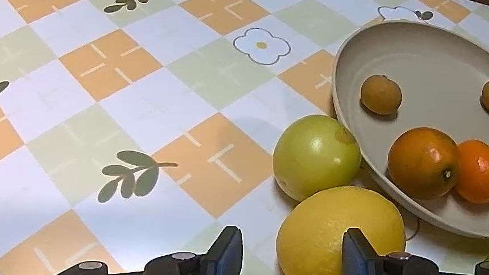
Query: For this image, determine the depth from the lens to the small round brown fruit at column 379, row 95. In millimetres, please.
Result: about 281 millimetres
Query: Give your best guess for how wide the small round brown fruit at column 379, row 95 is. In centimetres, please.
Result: about 2.9 centimetres
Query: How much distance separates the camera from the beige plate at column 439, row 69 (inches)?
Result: about 13.5 inches
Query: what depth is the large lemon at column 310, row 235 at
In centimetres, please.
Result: about 17.9 centimetres
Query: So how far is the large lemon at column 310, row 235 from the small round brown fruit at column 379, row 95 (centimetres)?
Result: about 13.4 centimetres
